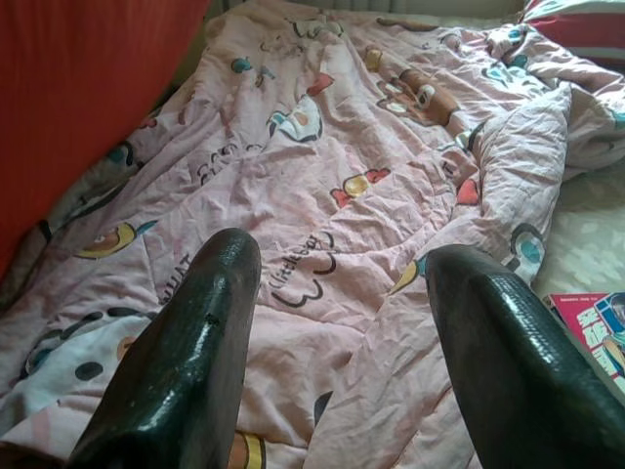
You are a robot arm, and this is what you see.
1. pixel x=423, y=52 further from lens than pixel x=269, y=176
Yes.
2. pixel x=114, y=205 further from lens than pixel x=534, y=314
Yes.
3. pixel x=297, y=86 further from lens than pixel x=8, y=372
Yes.
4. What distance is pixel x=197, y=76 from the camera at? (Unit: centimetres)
74.7
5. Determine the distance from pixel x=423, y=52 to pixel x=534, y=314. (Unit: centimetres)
103.4
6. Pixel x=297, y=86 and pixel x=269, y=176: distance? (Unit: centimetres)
31.0
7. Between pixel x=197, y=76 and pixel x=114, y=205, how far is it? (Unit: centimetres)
33.3
